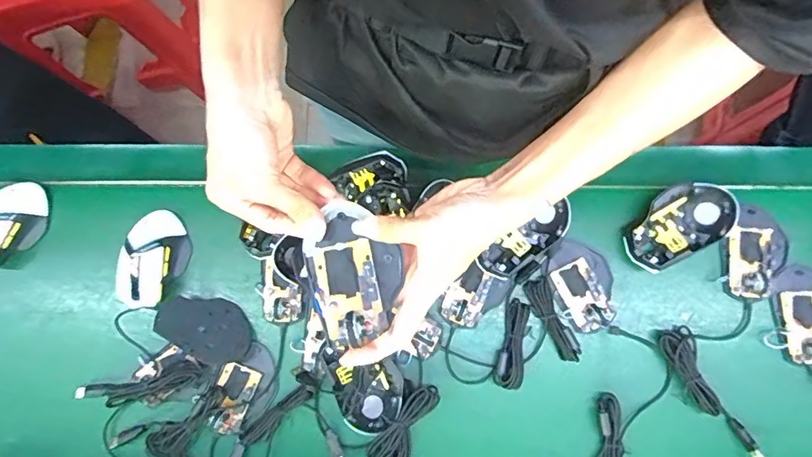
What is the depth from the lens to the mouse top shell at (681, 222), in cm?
57.4
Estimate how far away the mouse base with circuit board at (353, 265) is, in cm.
37.5
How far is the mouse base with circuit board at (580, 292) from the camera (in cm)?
58.0
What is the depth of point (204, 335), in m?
0.58
